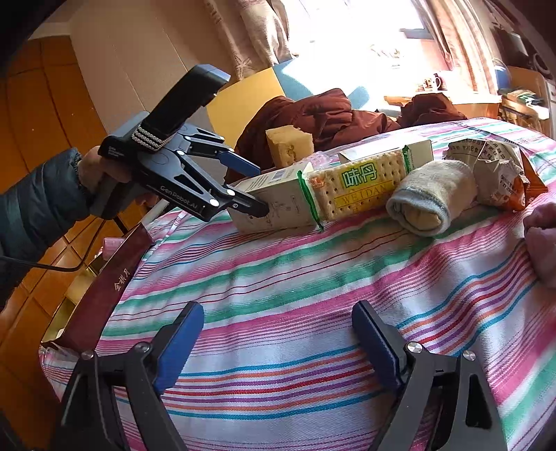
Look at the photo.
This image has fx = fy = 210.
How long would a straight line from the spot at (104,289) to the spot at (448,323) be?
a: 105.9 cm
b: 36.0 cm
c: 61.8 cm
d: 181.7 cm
b
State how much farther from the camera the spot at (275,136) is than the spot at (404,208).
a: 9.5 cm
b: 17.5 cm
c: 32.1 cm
b
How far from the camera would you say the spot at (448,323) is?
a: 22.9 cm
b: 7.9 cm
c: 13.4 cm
b
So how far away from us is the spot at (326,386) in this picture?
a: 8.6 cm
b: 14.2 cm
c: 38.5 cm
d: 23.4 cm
a
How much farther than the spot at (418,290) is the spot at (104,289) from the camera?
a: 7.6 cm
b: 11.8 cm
b
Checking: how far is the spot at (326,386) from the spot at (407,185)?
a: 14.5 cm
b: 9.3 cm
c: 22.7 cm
a
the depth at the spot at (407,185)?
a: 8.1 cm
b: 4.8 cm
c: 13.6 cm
c
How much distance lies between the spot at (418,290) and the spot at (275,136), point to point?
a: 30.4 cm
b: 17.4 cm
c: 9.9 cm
a
